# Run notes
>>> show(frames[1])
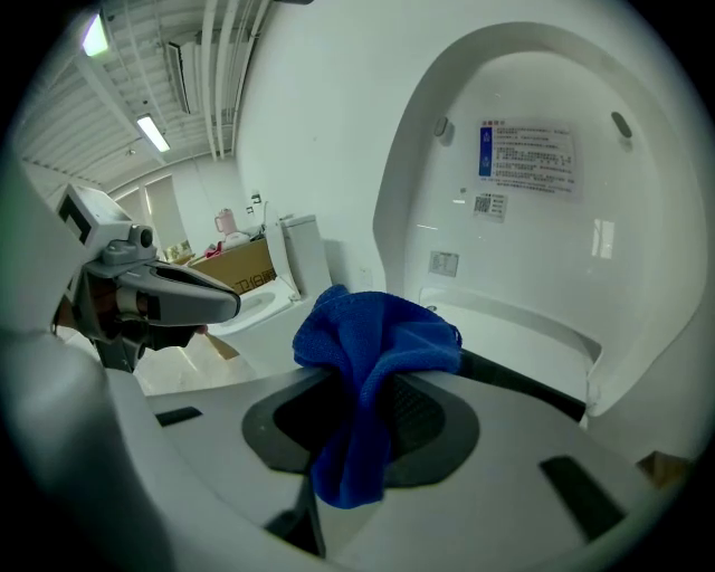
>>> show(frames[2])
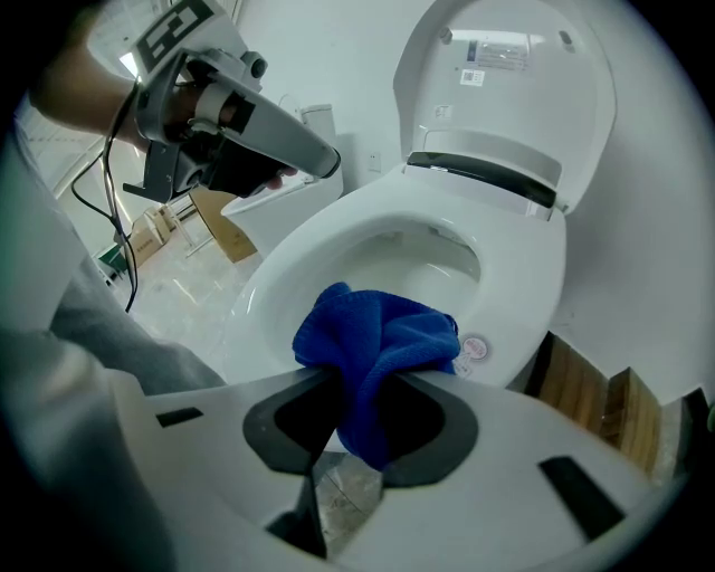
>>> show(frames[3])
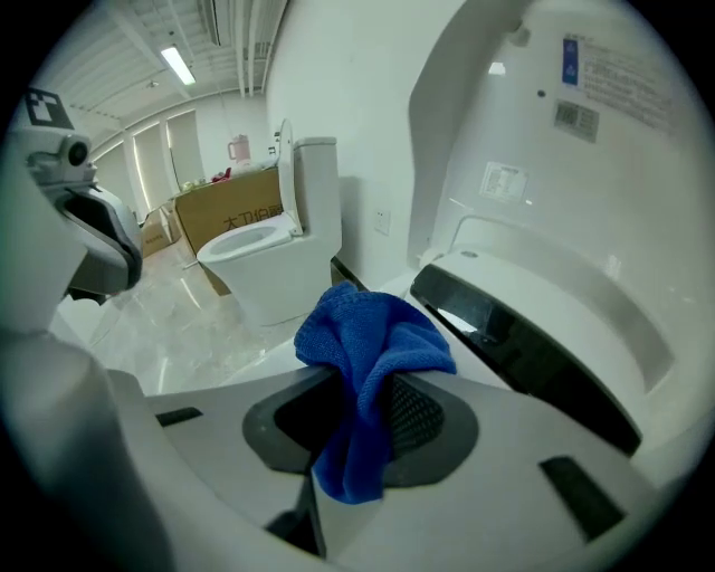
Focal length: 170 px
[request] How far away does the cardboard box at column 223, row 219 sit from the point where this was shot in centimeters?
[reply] ~74.7 centimetres
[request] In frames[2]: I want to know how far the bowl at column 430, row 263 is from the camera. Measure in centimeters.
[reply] ~40.4 centimetres
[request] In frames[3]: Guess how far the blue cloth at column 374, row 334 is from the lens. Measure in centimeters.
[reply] ~10.6 centimetres
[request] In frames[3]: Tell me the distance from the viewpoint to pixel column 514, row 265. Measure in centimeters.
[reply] ~15.8 centimetres
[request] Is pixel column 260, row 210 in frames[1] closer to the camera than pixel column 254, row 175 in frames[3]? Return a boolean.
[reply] False
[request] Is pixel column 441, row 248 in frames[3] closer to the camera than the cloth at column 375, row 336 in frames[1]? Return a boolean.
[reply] False
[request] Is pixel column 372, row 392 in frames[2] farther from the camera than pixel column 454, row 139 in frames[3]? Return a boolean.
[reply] False
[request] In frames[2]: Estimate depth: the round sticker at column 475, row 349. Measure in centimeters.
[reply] ~12.0 centimetres
